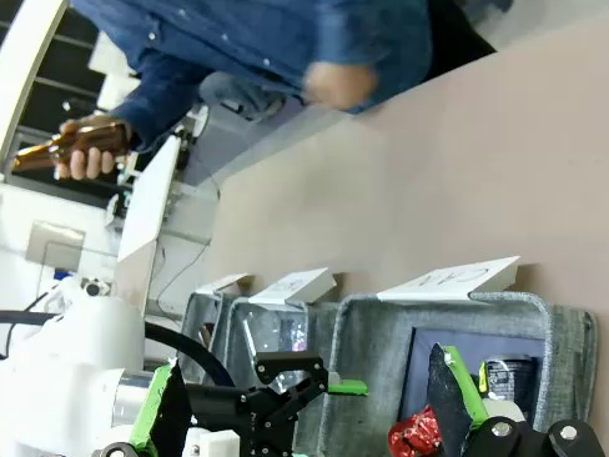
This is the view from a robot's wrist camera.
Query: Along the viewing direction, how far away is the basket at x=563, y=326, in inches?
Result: 12.6 inches
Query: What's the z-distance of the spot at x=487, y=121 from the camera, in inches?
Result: 21.3 inches
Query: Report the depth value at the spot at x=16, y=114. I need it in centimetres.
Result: 455.5 centimetres
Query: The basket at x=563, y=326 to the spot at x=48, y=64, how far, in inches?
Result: 232.8 inches
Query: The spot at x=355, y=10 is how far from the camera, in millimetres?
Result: 572 millimetres
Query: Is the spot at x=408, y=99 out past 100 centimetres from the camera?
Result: No
